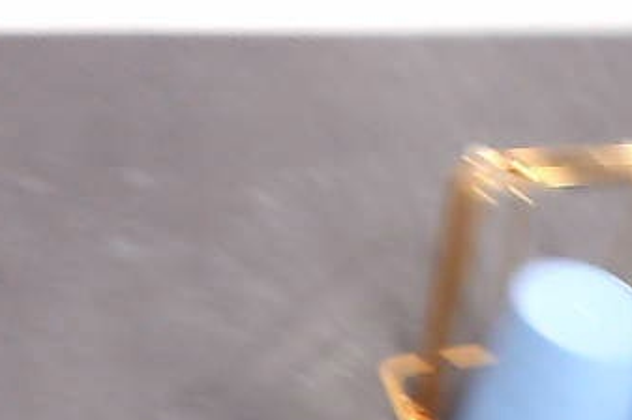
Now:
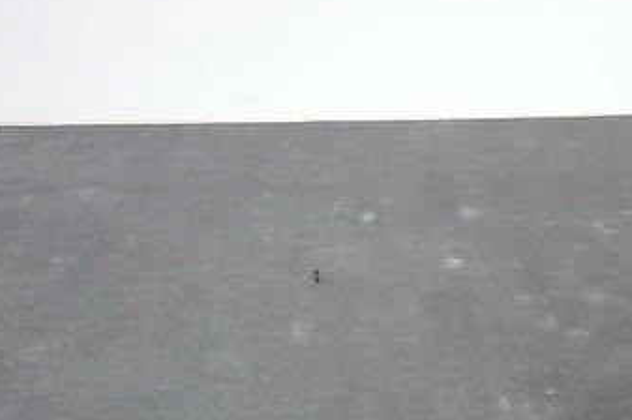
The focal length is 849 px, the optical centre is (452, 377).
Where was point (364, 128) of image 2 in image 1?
[27, 47]
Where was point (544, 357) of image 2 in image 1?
[200, 361]
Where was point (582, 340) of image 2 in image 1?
[235, 339]
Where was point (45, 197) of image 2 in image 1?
out of view
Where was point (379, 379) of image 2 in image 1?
[48, 396]
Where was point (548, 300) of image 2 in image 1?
[208, 294]
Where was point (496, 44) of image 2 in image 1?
out of view
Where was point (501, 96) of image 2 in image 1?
[175, 15]
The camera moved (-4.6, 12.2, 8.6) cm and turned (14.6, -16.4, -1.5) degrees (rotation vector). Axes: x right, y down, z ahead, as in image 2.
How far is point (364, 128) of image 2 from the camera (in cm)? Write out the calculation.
Same point in image 1: (27, 47)
Lens distortion: small
With the camera's turn undone = (27, 47) rotated by (-14.6, 16.4, 1.5) degrees = (321, 291)
Disparity in y = 291 - 128 = 163 px
Pixels from centre = 291 - 377 = -86 px
Depth = (focal length * move down - pixels from centre * move ahead) / disparity = (849 * 12.2 - (-86) * 8.6) / 163 = (10357.8 - (-739.6)) / 163 = 11097.4 / 163 = 68.1 cm
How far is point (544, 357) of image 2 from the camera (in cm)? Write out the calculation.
Same point in image 1: (200, 361)
Lens distortion: small
With the camera's turn undone = (200, 361) rotated by (-14.6, 16.4, 1.5) degrees = (446, 575)
Disparity in y = 575 - 357 = 218 px
Pixels from centre = 575 - 377 = 198 px
Depth = (focal length * move down - pixels from centre * move ahead) / disparity = (849 * 12.2 - 198 * 8.6) / 218 = (10357.8 - 1702.8) / 218 = 8655 / 218 = 39.7 cm
